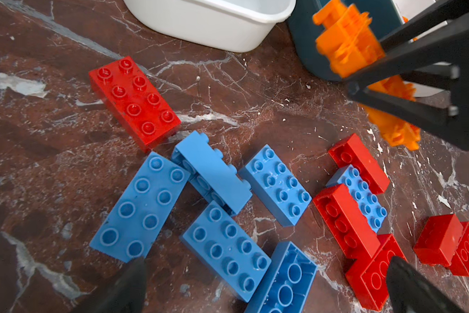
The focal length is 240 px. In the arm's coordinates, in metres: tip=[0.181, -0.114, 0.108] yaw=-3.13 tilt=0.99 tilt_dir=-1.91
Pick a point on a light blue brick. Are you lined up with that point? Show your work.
Light blue brick: pixel (215, 239)
Spot straight below the gripper: (203, 266)
Error right in the picture ≈ 0.006 m
Error up in the picture ≈ 0.016 m
Picture right, in the arm's axes = (cos(yaw), sin(yaw)) = (cos(-3.13), sin(-3.13)) = (-1.000, -0.012)
Picture up, in the arm's axes = (-sin(yaw), cos(yaw)) = (0.012, -1.000)
Move = error right × picture right + error up × picture up = 0.006 × (-1.000, -0.012) + 0.016 × (0.012, -1.000) = (-0.006, -0.016) m
New position = tip + move = (0.181, -0.114) + (-0.006, -0.016) = (0.175, -0.130) m
Length of the move = √((-0.006)² + (-0.016)²) = 0.017 m
Lined up (within 0.02 m)? 0.017 < 0.02, so yes
